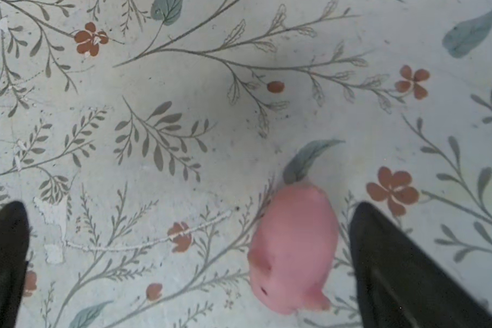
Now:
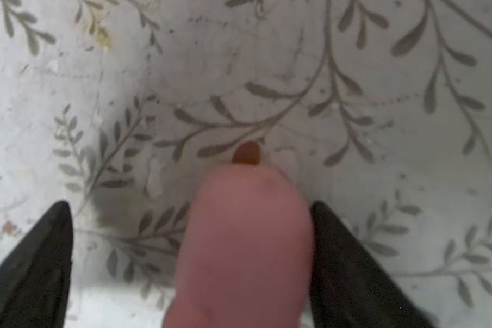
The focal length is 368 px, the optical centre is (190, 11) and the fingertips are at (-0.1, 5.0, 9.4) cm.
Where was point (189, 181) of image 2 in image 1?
out of view
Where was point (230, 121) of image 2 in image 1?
out of view
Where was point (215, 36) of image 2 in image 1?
out of view
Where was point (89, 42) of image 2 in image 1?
out of view
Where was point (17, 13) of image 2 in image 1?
out of view
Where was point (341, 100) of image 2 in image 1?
[12, 84]
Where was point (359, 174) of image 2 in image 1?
[23, 116]
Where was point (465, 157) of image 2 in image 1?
[66, 92]
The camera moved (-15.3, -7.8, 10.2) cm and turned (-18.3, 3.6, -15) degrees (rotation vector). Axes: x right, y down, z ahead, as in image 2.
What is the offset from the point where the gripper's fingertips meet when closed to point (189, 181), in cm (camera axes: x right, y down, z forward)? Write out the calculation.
Same point in image 1: out of view, so can't triangulate
Estimated depth ≈ 10.3 cm
Right of the camera ≈ 0.0 cm
Down from the camera ≈ 4.5 cm
From the fingertips = (right, down, depth) - fingertips = (0.0, 4.5, 10.3) - (-0.1, 5.0, 9.4) = (0.1, -0.5, 0.9) cm
Between the fingers? maybe
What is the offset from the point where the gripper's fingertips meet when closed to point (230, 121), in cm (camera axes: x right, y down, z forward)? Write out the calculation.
Same point in image 1: out of view, so can't triangulate
Estimated depth ≈ 10.1 cm
Right of the camera ≈ 1.1 cm
Down from the camera ≈ 2.8 cm
From the fingertips = (right, down, depth) - fingertips = (1.1, 2.8, 10.1) - (-0.1, 5.0, 9.4) = (1.2, -2.2, 0.7) cm
Between the fingers? no
